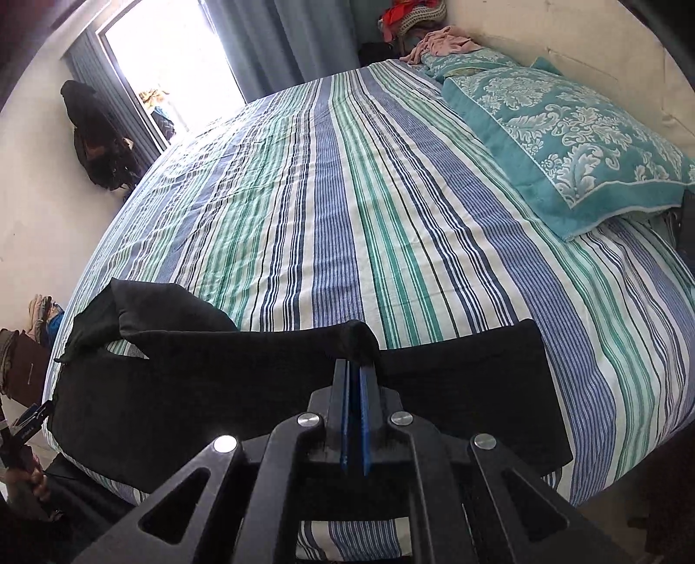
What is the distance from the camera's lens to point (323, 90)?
917mm

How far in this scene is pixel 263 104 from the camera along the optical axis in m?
1.051

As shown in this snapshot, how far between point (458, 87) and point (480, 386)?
71.2 centimetres

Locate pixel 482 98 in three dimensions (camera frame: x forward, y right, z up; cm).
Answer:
(41.8, 29.2, 44.9)

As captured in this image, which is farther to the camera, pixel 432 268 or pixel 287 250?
pixel 287 250

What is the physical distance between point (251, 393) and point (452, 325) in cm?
18.6

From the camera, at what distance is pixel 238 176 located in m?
0.565

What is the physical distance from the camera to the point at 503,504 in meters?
0.039

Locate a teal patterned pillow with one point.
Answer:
[565, 143]

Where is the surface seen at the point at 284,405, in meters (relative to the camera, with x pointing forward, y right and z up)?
(0.197, -0.054, -0.085)

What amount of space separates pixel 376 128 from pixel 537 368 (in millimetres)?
596

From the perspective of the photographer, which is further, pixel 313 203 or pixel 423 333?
pixel 313 203

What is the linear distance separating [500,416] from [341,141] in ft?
1.987

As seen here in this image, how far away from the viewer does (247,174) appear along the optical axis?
55.8cm

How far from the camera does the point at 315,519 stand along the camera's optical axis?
0.517ft

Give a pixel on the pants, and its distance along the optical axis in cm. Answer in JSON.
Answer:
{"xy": [196, 382], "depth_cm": 22.6}

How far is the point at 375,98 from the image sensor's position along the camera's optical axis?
670 mm

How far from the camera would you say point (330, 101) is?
30.36 inches

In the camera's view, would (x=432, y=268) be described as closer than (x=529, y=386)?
No
